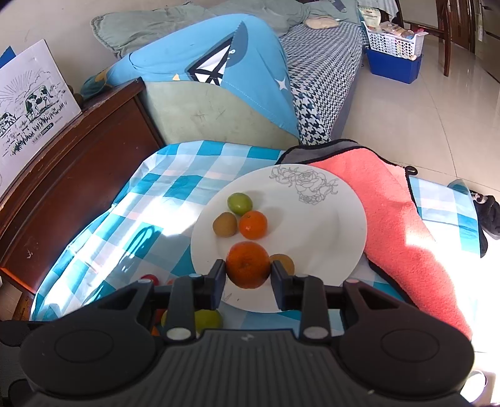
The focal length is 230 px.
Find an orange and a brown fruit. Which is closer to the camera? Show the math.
Orange: pixel (247, 260), depth ≈ 13.6 cm
Brown fruit: pixel (224, 226), depth ≈ 26.9 cm
Depths: 13.6 < 26.9
Closer: orange
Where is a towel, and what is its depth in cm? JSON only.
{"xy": [402, 246], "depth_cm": 18.7}
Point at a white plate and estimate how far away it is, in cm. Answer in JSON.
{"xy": [316, 219], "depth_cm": 26.0}
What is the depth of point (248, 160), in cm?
38.9
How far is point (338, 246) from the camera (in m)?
0.223
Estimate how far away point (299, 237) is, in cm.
25.3
